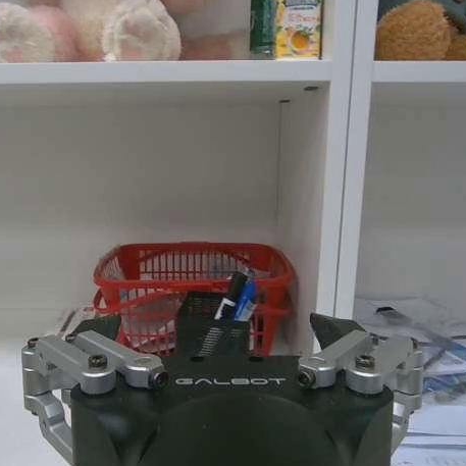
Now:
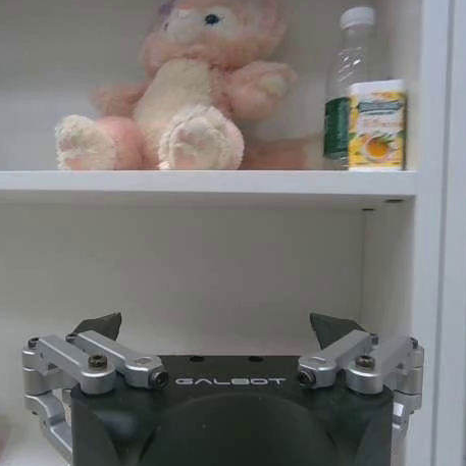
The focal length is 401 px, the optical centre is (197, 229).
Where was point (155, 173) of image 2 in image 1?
[103, 65]
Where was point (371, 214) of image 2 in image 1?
[286, 105]
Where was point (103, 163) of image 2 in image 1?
[43, 56]
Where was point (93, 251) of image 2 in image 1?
[25, 154]
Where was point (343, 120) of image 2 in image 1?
[268, 15]
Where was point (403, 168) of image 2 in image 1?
[320, 58]
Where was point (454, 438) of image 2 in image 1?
[350, 266]
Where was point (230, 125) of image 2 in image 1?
[169, 17]
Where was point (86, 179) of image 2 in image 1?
[34, 72]
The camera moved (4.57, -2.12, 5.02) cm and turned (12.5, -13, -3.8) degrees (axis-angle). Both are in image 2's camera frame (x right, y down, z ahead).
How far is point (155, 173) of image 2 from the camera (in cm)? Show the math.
Match in image 1: (103, 65)
Lens distortion: small
Corrected for the turn = (103, 65) rotated by (-12.5, 13, 3.8) degrees = (206, 161)
Shift in x = 206 - 155 = 51 px
Pixels from centre = 206 - 197 = 9 px
Depth = (focal length * move right - pixels from centre * move ahead) / shift = (401 * 4.57 - 9 * 5.02) / 51 = (1832.57 - 45.18) / 51 = 1787.39 / 51 = 35.0 cm
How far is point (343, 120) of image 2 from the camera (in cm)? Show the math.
Match in image 1: (268, 15)
Lens distortion: small
Corrected for the turn = (268, 15) rotated by (-12.5, 13, 3.8) degrees = (368, 115)
Shift in x = 368 - 343 = 25 px
Pixels from centre = 368 - 197 = 171 px
Depth = (focal length * move right - pixels from centre * move ahead) / shift = (401 * 4.57 - 171 * 5.02) / 25 = (1832.57 - 858.42) / 25 = 974.15 / 25 = 39.0 cm
